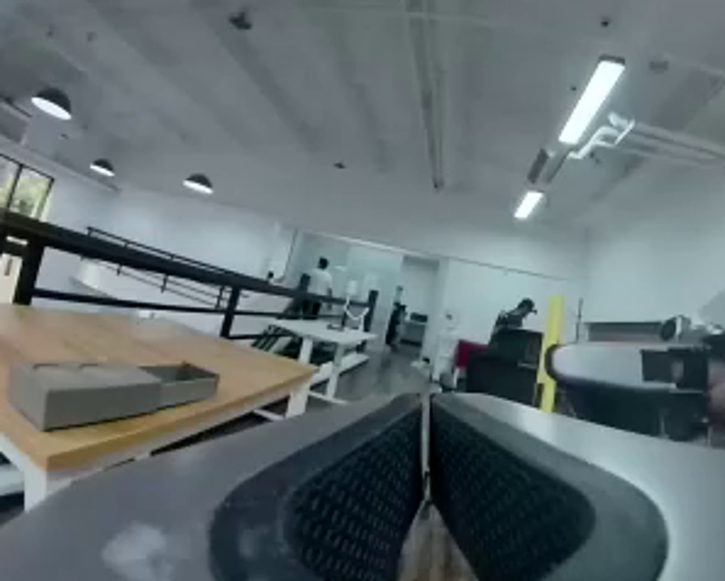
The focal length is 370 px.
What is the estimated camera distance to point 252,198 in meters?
6.35

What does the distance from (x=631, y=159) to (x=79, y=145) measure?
9443mm

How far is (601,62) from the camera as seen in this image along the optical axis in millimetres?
1770

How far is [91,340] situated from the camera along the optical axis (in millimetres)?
994

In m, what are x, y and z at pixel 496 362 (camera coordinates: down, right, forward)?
(0.357, 0.624, 1.689)

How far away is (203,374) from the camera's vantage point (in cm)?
90.5

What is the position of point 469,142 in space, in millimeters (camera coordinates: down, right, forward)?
(-2027, 1470, 4642)

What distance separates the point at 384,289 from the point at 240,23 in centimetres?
446.5

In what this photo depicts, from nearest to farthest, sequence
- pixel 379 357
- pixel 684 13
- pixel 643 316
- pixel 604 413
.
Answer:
pixel 604 413 < pixel 684 13 < pixel 643 316 < pixel 379 357

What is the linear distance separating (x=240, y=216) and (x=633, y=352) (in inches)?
263.46

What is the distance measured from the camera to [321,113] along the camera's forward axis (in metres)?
5.01

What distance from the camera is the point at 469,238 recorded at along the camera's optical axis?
5.78 meters

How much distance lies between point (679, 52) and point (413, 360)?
5455 millimetres

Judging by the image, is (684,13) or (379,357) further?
(379,357)

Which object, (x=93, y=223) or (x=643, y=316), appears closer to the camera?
(x=643, y=316)

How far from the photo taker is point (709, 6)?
656 mm

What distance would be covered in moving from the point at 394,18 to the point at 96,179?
6.68 m

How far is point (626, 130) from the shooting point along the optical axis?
222.1 centimetres

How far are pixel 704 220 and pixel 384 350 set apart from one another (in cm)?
491.2

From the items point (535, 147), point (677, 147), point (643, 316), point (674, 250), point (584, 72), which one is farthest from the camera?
point (535, 147)

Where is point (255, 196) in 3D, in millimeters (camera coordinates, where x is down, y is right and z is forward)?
(-1614, -1935, 6353)

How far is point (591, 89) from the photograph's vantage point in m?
2.04

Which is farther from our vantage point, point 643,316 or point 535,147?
point 535,147
